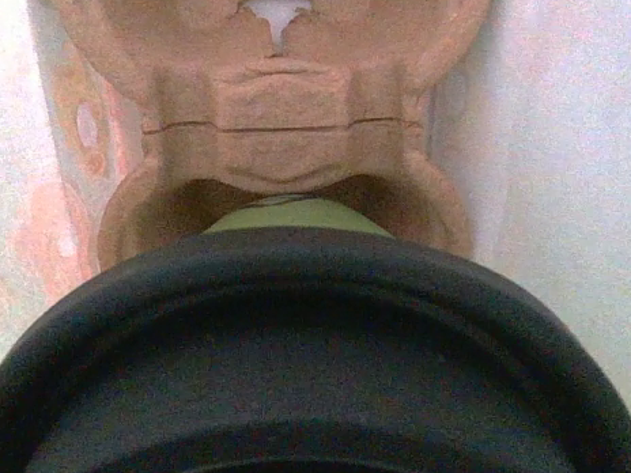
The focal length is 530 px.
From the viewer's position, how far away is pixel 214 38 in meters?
0.149

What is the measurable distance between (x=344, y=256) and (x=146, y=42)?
0.331ft

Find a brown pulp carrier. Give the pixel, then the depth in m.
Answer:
(276, 98), 0.130 m

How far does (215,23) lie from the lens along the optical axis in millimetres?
152

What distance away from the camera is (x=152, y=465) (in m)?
0.049

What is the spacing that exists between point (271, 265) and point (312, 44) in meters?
0.105

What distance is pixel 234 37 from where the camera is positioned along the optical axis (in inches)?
5.95

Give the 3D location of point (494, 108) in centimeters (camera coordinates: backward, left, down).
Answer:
(-17.6, -5.8, -4.2)

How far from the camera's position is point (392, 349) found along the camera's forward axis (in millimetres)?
62

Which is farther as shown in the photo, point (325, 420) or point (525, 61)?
point (525, 61)

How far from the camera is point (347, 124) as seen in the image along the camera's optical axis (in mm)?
134

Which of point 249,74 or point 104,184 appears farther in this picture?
point 104,184

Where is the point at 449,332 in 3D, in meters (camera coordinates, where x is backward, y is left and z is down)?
(-0.069, -0.017, 0.012)

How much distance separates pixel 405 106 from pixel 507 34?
0.182 ft

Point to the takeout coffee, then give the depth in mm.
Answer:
[295, 383], 55 mm

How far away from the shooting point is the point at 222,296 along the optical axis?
65 mm

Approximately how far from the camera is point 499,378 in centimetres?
6.8
